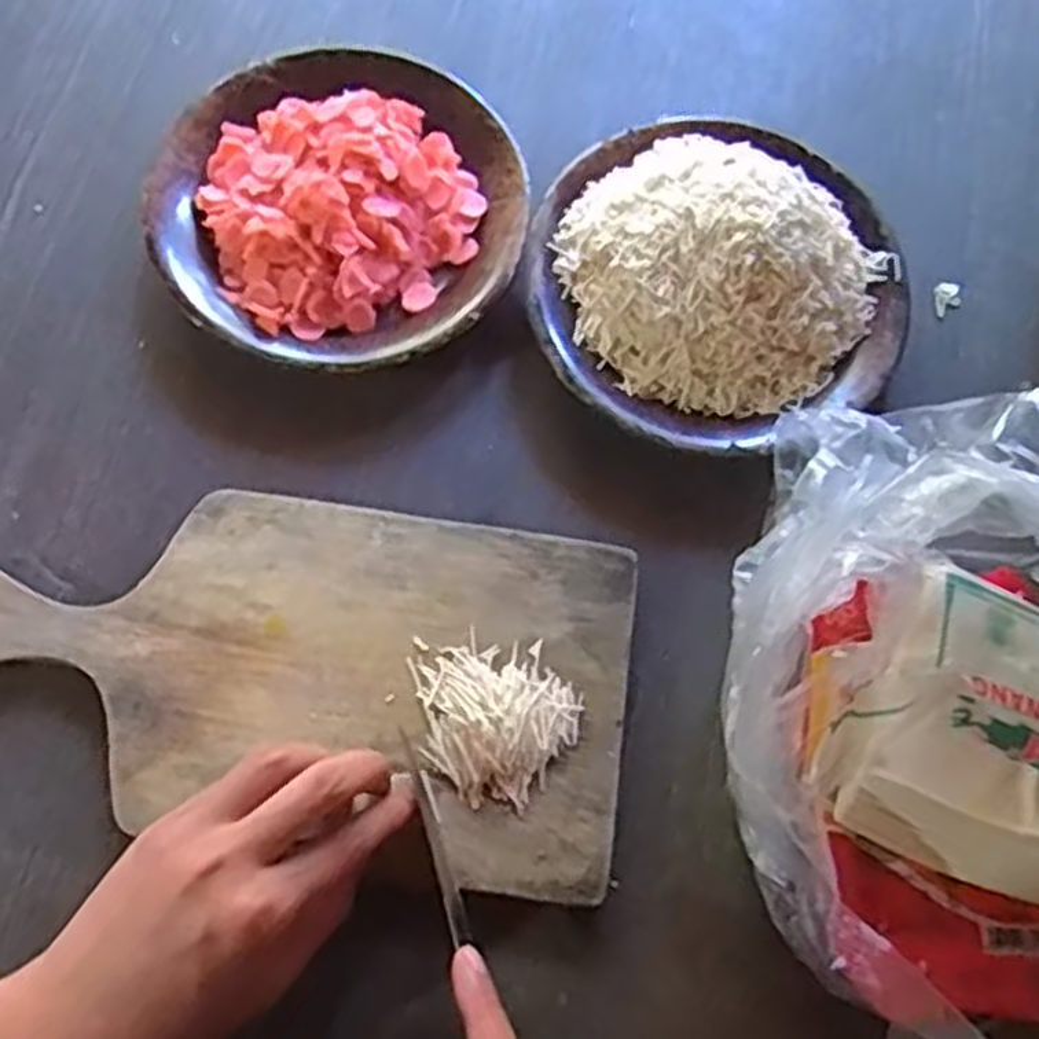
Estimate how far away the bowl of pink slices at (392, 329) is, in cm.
51.3
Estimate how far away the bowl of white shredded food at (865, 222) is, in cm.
49.9
